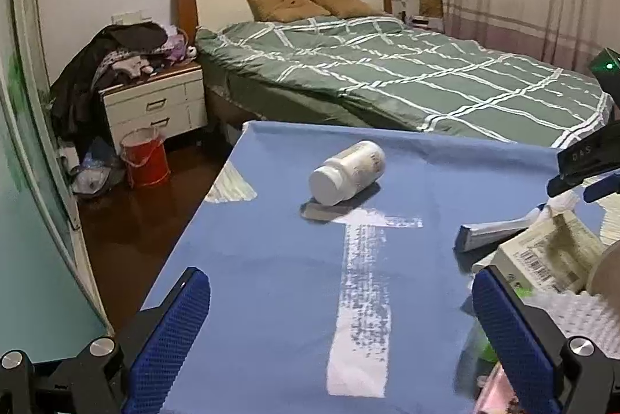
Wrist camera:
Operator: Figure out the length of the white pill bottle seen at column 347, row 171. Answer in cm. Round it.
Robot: approximately 9 cm
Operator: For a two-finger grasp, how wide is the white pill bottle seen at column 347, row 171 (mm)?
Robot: approximately 45 mm
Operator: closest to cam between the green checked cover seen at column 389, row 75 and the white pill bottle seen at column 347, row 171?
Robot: the white pill bottle
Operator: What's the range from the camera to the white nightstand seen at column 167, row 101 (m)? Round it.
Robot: approximately 1.75 m
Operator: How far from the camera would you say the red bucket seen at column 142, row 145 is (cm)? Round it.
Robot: approximately 157 cm
